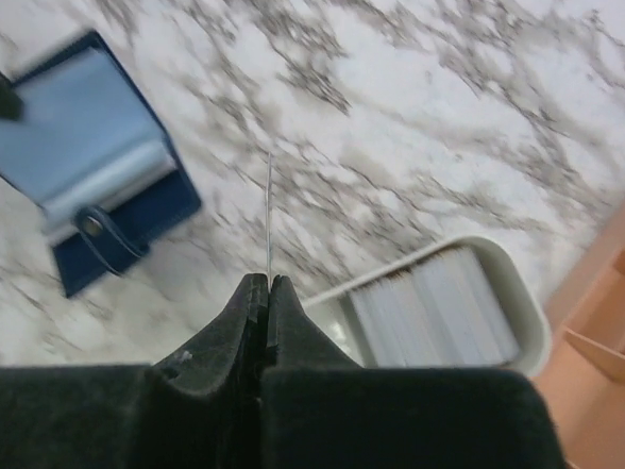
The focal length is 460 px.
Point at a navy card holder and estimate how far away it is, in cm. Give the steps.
Position in the image: (86, 154)
Opposite edges: (20, 76), (145, 253)
Span in the image = √((145 − 20)² + (253 − 76)²) = 217 px
Physical span ≈ 12.5 cm
Depth = focal length × physical span ÷ span in the image = 460 × 12.5 ÷ 217 = 26.5 cm
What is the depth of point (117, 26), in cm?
41.4
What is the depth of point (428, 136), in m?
0.403
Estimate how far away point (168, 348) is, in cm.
36.4
